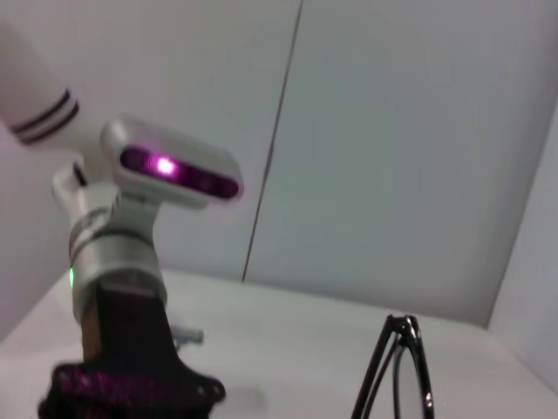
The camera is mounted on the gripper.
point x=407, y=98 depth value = 74 centimeters
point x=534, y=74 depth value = 75 centimeters
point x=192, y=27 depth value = 69 centimeters
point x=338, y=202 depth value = 78 centimeters
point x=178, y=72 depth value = 71 centimeters
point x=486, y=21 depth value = 72 centimeters
